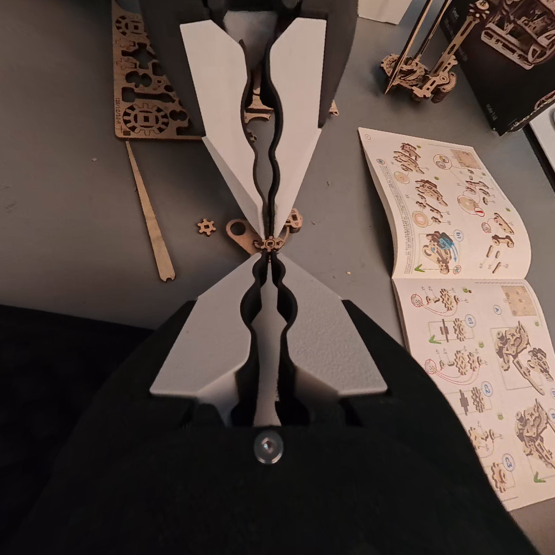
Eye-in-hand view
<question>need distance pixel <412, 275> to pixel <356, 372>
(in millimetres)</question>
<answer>approx 155 mm</answer>
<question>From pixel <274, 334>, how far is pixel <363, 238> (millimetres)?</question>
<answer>I get 106 mm.</answer>
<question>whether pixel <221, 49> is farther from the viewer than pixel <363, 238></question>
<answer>No</answer>
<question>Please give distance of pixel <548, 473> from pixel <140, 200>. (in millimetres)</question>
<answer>About 336 mm.</answer>
